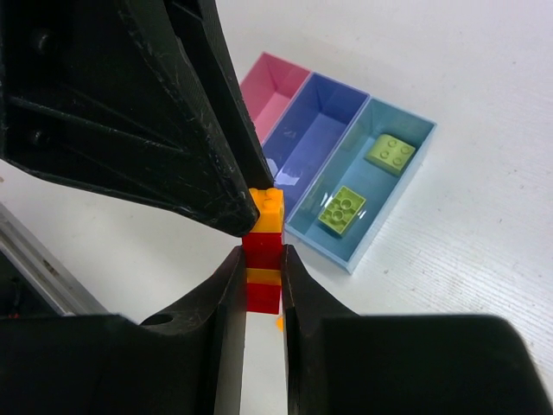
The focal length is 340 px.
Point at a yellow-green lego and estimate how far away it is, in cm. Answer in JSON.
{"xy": [339, 213], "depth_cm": 38.4}
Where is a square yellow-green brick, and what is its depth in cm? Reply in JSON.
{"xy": [390, 153], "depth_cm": 38.3}
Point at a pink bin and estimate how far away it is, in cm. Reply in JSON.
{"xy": [273, 81], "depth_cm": 45.4}
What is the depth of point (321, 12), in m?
0.499
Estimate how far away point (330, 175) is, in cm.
37.6
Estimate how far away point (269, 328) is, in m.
0.386
